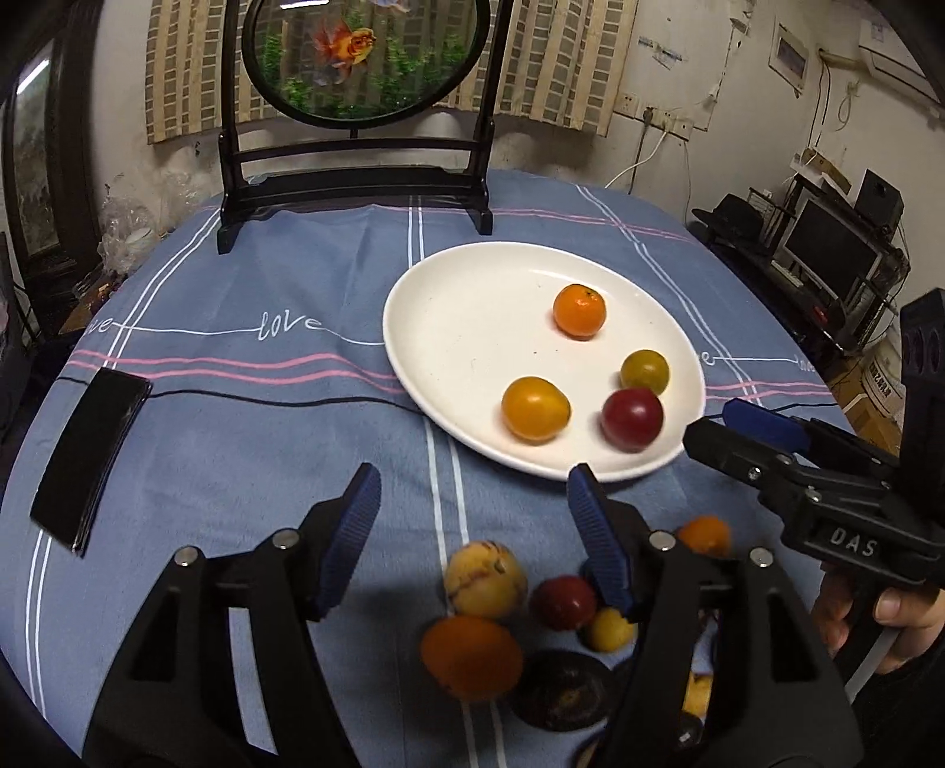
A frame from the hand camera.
The greenish-yellow fruit located at (x=644, y=371) sits, compared with the black stand located at (x=355, y=195), to the right in the photo.
If the robot picked up the black stand located at (x=355, y=195), it would carry it to the mandarin by moving it to the right in the frame.
The vertical direction in the picture that takes the white plate located at (x=473, y=331) to the black stand located at (x=355, y=195) is up.
Camera depth of the black stand located at (x=355, y=195) relative to the yellow-orange fruit located at (x=535, y=409): farther.
